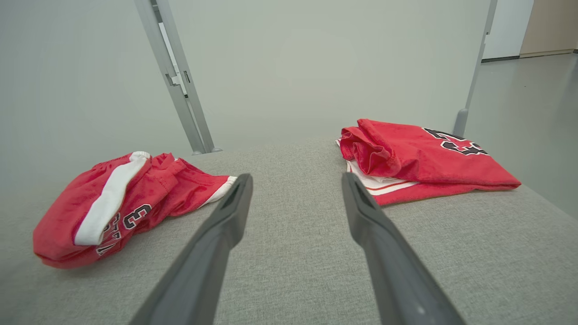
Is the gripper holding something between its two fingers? No, there is nothing between the gripper's fingers.
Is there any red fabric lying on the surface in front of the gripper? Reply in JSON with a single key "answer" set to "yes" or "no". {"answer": "yes"}
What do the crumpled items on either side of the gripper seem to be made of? Cloth or fabric
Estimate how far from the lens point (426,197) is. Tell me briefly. Roughly 27.3 centimetres.
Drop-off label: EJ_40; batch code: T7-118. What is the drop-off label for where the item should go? The drop-off label is EJ_40.
